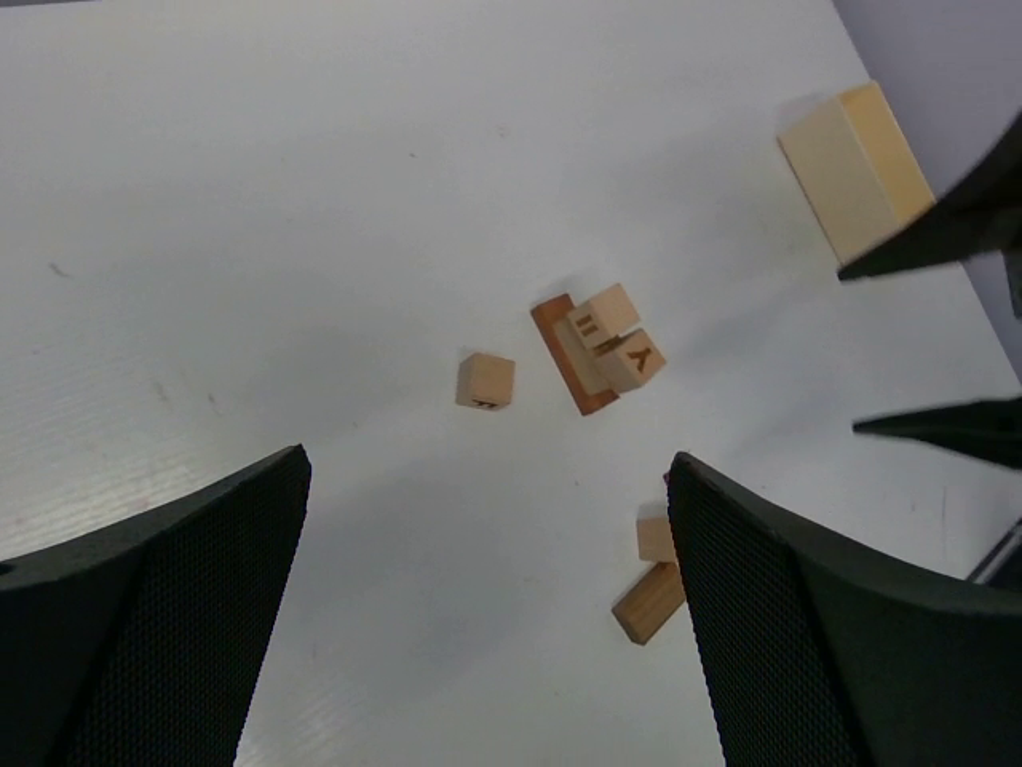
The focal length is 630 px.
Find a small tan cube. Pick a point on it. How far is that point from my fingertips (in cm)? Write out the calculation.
Where the fingertips would meet: at (483, 462), depth: about 14.9 cm
Small tan cube: at (484, 374), depth: about 41.5 cm
Ahead = object depth - fingertip depth = 41.5 - 14.9 = 26.6 cm
Right of the fingertips: about -1.0 cm
Down from the fingertips: about -2.6 cm
Total distance = sqrt(ahead^2 + right^2 + down^2) = sqrt(26.6^2 + (-1.0)^2 + (-2.6)^2) = 26.7 cm
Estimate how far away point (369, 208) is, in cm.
43.7
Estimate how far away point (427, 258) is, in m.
0.448
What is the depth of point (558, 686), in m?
0.419
